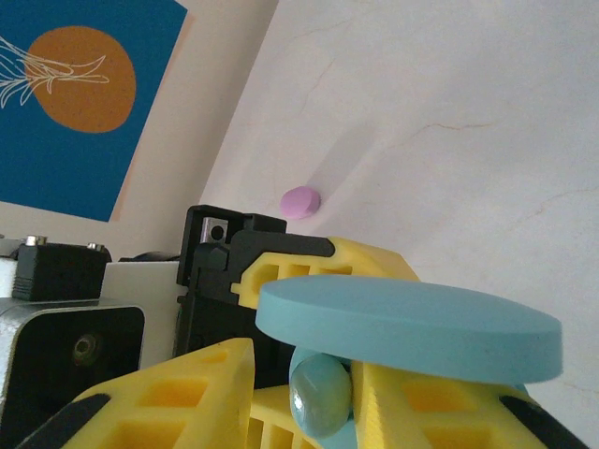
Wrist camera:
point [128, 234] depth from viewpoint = 0.723 m
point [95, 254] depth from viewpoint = 0.114 m
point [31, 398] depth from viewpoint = 0.089 m
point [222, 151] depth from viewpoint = 0.715 m
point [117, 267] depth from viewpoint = 0.124 m
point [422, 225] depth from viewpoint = 0.415 m
